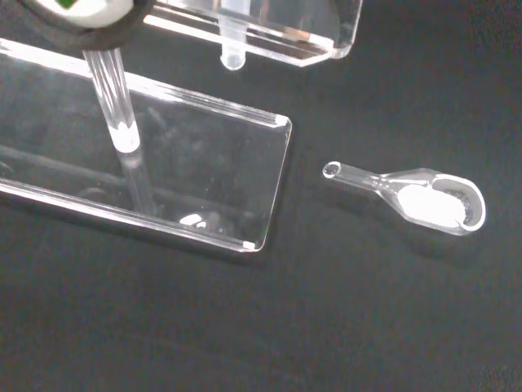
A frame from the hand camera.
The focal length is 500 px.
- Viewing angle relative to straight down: 23°
